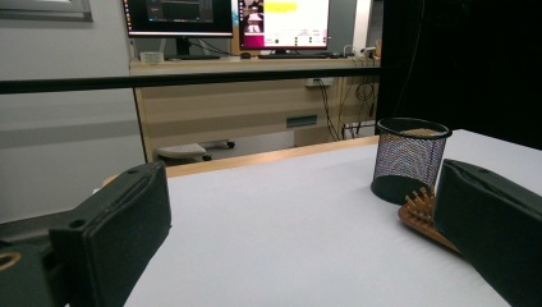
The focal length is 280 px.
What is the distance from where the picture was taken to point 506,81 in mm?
1236

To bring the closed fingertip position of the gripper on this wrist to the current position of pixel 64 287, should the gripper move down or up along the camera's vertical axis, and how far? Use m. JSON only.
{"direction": "down", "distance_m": 0.019}

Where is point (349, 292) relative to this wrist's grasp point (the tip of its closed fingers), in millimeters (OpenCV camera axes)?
(57, 111, 123)

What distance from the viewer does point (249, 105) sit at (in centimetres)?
155.6

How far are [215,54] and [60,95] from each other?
3.249 ft

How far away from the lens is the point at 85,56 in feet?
3.831

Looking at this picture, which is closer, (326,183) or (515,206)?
(515,206)

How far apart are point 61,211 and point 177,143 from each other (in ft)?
2.059

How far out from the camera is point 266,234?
0.311m

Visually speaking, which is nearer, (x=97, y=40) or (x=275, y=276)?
(x=275, y=276)

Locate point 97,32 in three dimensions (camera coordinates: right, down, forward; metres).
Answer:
(-0.731, -0.508, 1.156)

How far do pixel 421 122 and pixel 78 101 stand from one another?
4.407 ft

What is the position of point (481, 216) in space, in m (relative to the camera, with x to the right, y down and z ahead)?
(0.055, 0.017, 0.072)

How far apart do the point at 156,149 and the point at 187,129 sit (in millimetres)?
188

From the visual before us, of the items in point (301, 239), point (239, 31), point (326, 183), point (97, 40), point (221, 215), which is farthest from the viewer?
point (239, 31)

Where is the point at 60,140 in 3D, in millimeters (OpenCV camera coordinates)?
(-941, -60, 1226)

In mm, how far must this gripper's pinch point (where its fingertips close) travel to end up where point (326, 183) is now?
327

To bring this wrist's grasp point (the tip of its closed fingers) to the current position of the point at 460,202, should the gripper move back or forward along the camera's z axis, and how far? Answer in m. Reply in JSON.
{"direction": "back", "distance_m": 0.035}

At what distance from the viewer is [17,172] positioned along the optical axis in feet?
3.956

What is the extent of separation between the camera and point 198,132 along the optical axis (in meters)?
1.507

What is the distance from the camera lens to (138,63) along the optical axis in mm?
1285

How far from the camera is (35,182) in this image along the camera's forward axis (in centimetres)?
124.4

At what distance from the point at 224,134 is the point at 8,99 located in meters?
0.921

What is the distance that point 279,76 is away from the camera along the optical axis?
4.024ft

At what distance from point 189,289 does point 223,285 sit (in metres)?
0.028

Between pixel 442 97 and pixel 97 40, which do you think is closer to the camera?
pixel 97 40

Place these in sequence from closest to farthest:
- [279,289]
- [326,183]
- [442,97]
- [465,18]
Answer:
1. [279,289]
2. [326,183]
3. [465,18]
4. [442,97]
